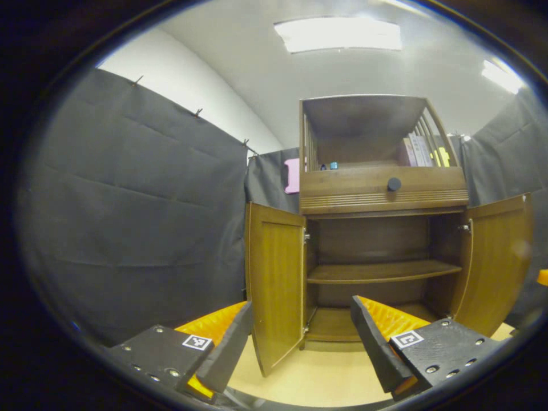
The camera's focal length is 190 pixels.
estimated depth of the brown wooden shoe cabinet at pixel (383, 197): 43.7 centimetres
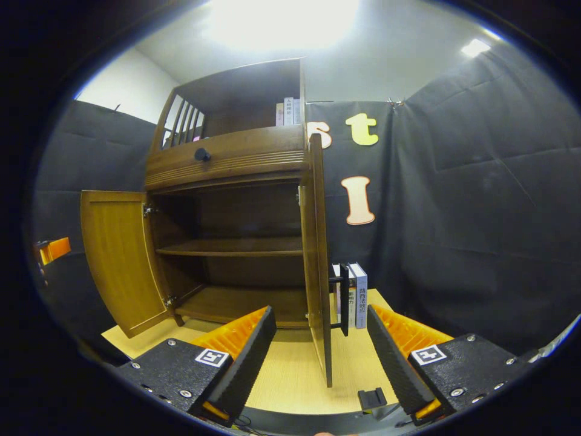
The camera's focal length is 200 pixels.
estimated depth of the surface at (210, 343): 8.5 centimetres
